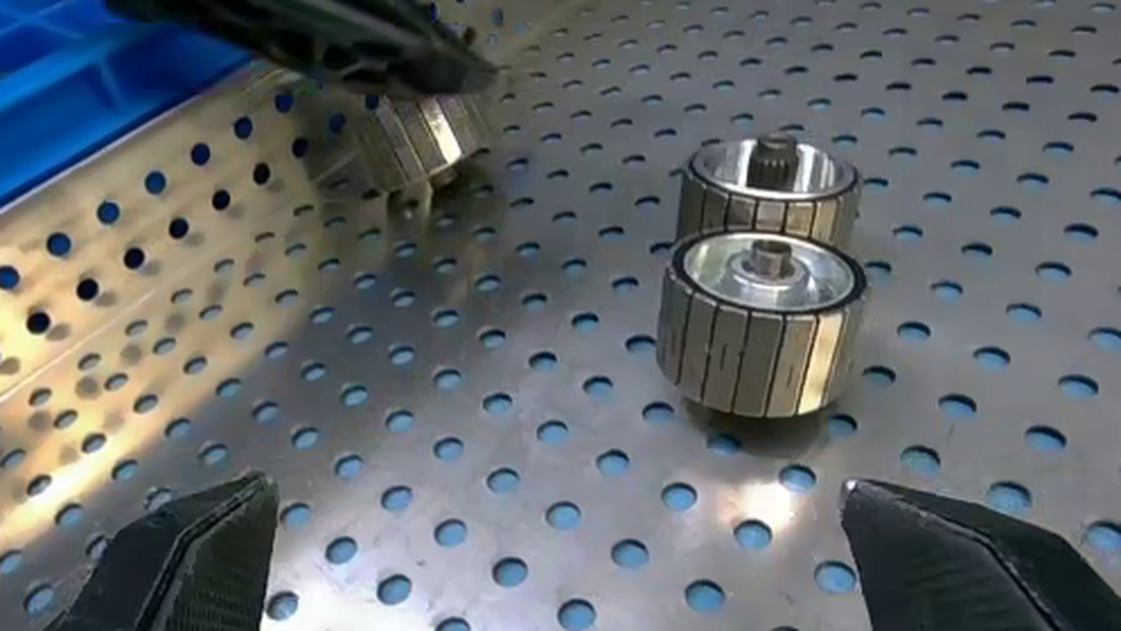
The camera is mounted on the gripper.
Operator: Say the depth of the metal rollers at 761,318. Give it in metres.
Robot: 0.148
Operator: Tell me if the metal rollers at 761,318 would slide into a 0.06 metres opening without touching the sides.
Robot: yes
